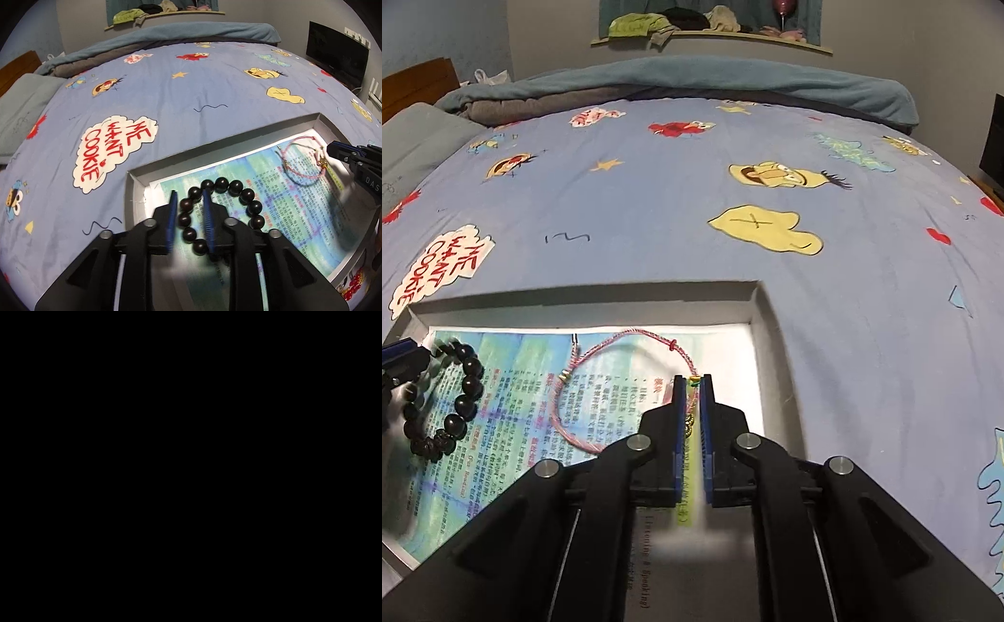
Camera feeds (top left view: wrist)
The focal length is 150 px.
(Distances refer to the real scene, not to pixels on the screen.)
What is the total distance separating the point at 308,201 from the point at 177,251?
0.153 metres

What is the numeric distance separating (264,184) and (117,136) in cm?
21.7

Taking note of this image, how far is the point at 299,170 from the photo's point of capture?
5.79 inches

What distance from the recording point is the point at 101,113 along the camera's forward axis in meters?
0.270

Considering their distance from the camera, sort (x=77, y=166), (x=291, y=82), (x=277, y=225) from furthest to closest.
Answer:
1. (x=291, y=82)
2. (x=77, y=166)
3. (x=277, y=225)

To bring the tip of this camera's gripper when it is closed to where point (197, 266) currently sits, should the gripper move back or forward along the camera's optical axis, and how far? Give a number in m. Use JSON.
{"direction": "back", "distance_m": 0.026}

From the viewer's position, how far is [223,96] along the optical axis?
258 mm

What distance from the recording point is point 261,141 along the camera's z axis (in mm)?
166

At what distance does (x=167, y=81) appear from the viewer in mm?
330

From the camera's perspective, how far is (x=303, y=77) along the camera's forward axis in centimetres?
34.3

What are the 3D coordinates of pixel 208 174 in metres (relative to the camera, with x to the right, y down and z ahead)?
(0.020, 0.017, 0.161)

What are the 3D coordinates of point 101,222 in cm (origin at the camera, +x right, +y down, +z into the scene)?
(-10.1, 7.2, 13.2)

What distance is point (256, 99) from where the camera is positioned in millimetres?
247

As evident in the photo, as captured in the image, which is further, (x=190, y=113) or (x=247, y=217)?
(x=190, y=113)

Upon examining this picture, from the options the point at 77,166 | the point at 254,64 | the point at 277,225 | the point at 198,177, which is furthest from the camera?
the point at 254,64

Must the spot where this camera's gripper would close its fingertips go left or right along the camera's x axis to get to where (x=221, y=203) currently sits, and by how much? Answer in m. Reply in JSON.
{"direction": "right", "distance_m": 0.030}

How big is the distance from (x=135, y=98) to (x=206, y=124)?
182 millimetres

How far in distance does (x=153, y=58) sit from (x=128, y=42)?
0.357 meters

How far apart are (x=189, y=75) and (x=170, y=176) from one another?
29.5 cm

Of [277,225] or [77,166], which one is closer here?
[277,225]

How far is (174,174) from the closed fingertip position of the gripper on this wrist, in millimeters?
39

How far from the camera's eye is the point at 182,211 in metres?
0.134

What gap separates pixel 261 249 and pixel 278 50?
3.497 feet

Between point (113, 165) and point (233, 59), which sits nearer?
point (113, 165)

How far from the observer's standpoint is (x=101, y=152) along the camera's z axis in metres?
0.194

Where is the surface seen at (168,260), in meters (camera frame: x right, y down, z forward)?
(-0.020, 0.094, 0.110)

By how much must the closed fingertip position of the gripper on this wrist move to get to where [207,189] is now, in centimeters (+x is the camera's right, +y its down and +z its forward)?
(1.6, -0.6, 0.2)
